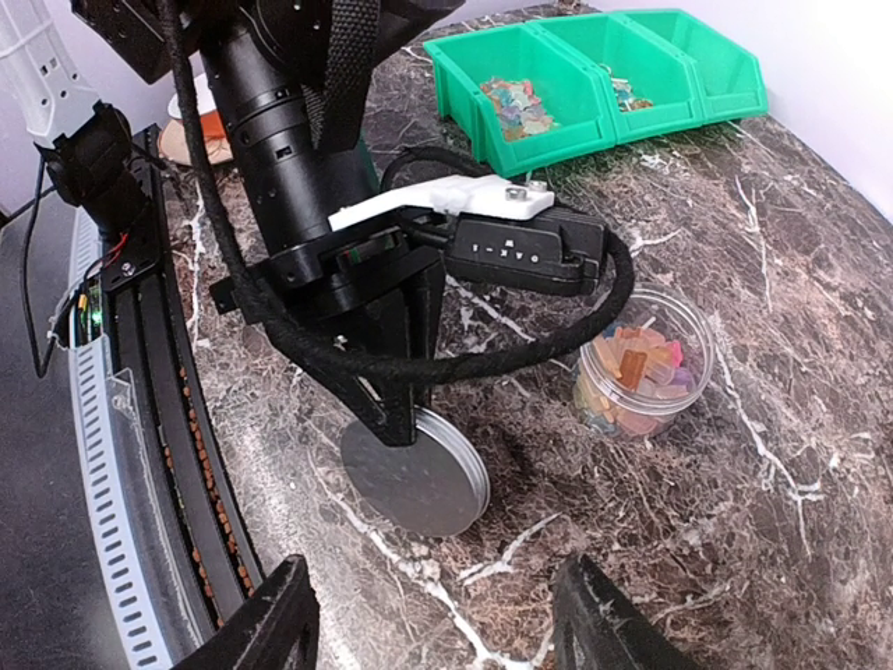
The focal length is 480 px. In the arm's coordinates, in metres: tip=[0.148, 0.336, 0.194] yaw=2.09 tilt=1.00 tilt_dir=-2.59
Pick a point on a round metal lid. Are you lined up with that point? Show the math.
Round metal lid: pixel (429, 487)
Where the gripper would land, going straight down: (455, 592)
Gap right in the image ≈ -0.011 m
Gap up in the image ≈ 0.052 m
Image right, in the arm's axes = (cos(yaw), sin(yaw)) = (cos(2.09), sin(2.09)) = (-0.496, 0.868)
Image up, in the arm's axes = (-sin(yaw), cos(yaw)) = (-0.868, -0.496)
Move = gap right × image right + gap up × image up = -0.011 × (-0.496, 0.868) + 0.052 × (-0.868, -0.496) = (-0.040, -0.035) m
Target = tip + move = (0.148, 0.336) + (-0.040, -0.035) = (0.108, 0.301) m
Distance to move = √((-0.040)² + (-0.035)²) = 0.053 m
Lined up (within 0.02 m)? 0.053 ≥ 0.02, so no
